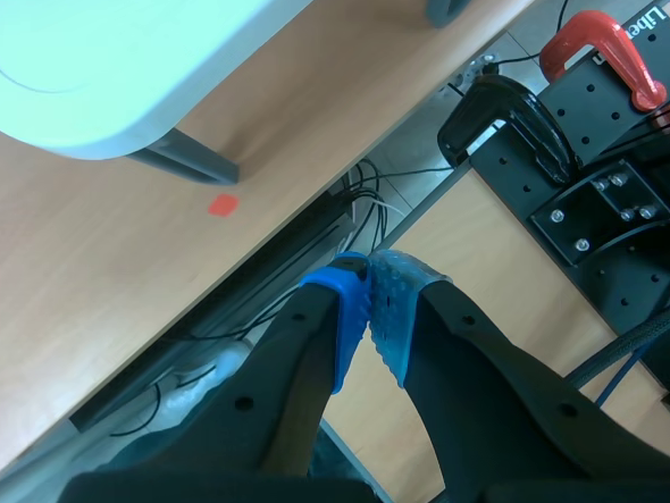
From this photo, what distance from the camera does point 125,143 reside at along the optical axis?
0.200m

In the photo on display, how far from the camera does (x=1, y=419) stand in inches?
16.96

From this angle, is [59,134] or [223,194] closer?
[59,134]

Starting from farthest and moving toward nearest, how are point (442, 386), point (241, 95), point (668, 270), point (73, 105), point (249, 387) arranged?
point (241, 95) → point (668, 270) → point (73, 105) → point (442, 386) → point (249, 387)

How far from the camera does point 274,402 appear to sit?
2.74 inches

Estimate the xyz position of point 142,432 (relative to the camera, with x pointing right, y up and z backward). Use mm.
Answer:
(-472, -443, -1074)

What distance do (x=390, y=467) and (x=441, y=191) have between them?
0.243 meters

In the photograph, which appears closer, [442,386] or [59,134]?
[442,386]

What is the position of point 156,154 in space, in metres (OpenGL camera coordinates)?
(-0.107, 0.058, -0.266)

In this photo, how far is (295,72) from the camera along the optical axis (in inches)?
15.83

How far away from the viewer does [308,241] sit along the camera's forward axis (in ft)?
1.888

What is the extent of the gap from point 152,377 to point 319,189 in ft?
1.325

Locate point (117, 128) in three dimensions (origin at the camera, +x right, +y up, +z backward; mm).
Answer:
(-93, 53, -189)

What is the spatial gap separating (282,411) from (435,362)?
0.042 meters

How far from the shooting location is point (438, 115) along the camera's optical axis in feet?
3.341

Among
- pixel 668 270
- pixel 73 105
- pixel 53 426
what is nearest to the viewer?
pixel 73 105

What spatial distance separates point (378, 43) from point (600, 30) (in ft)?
0.573

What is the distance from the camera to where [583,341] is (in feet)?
1.207

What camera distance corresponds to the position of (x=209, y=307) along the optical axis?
1.872ft

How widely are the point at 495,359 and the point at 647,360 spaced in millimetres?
365

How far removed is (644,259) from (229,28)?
349 millimetres

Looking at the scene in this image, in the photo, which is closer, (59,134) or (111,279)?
(59,134)

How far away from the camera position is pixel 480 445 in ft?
0.265
